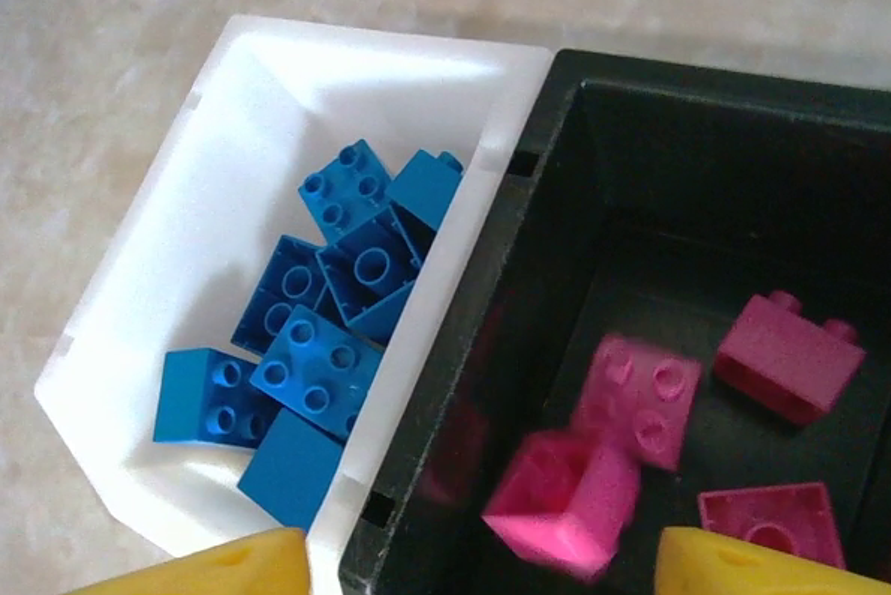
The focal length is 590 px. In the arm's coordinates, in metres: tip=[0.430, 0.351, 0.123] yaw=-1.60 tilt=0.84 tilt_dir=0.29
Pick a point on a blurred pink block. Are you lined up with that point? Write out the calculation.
Blurred pink block: at (562, 498)
Spot straight below the gripper: (570, 550)
Gap right in the picture ≈ -0.003 m
Gap up in the picture ≈ 0.014 m
Picture right, in the arm's axes = (cos(yaw), sin(yaw)) = (cos(-1.60), sin(-1.60)) = (-0.029, -1.000)
Picture up, in the arm's axes = (-sin(yaw), cos(yaw)) = (1.000, -0.029)
Move = gap right × picture right + gap up × picture up = -0.003 × (-0.029, -1.000) + 0.014 × (1.000, -0.029) = (0.014, 0.003) m
New position = tip + move = (0.430, 0.351) + (0.014, 0.003) = (0.444, 0.354) m
Distance to move = √(0.014² + 0.003²) = 0.014 m
Lined up (within 0.02 m)? 0.014 < 0.02, so yes
